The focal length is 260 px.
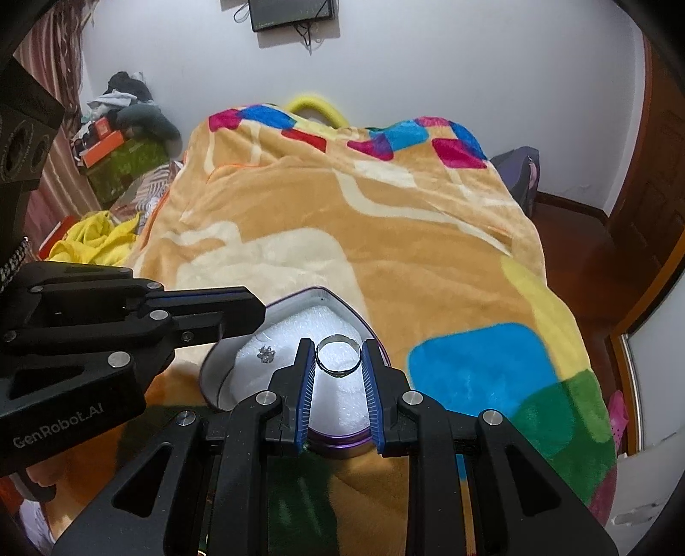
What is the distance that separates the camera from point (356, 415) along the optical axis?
0.350 ft

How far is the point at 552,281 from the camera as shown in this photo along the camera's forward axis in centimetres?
87.8

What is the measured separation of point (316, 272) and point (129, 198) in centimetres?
116.7

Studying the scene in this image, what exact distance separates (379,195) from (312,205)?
74 mm

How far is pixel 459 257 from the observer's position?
208 mm

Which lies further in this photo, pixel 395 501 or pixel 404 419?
pixel 395 501

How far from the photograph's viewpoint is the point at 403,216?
24.7 centimetres

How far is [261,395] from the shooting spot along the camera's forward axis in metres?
0.077

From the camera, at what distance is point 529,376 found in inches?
5.08

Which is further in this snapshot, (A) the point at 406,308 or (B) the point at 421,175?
(B) the point at 421,175

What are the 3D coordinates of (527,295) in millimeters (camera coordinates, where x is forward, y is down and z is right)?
(171, 10, 155)

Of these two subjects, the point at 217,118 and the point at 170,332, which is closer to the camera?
the point at 170,332

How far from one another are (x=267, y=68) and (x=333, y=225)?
1339mm

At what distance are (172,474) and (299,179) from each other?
291 mm

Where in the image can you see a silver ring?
(337, 355)

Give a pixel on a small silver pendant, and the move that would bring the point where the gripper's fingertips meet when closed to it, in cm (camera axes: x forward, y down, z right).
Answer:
(266,353), offset (1.6, 0.4, -4.0)

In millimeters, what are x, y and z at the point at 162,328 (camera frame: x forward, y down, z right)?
(75, 15, -58)

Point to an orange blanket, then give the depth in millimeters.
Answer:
(343, 223), 244 millimeters

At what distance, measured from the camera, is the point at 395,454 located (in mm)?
65

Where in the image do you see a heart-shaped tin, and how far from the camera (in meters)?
[223,391], 0.127 meters

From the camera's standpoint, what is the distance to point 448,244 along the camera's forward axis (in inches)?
8.67
